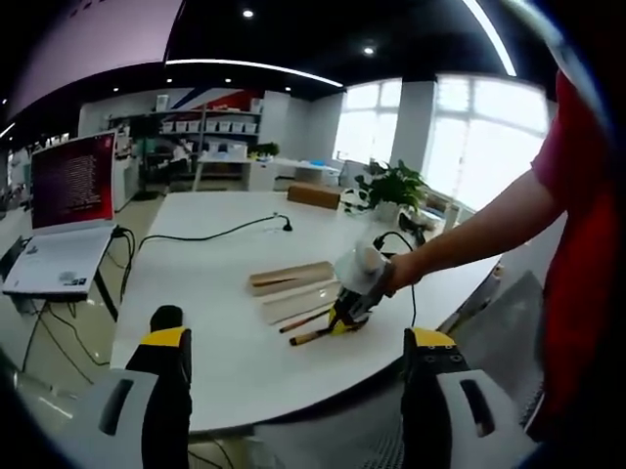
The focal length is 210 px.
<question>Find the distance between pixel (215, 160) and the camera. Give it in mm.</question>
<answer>2828 mm.</answer>
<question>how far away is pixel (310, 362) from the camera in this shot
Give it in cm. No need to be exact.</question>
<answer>31 cm.</answer>
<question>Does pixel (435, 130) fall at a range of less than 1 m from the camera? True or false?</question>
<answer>False.</answer>
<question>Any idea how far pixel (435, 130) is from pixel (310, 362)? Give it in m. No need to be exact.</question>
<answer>3.09 m.</answer>
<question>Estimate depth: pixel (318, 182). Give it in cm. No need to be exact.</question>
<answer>361 cm.</answer>
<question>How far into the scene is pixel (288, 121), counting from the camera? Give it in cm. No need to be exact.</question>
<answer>538 cm.</answer>
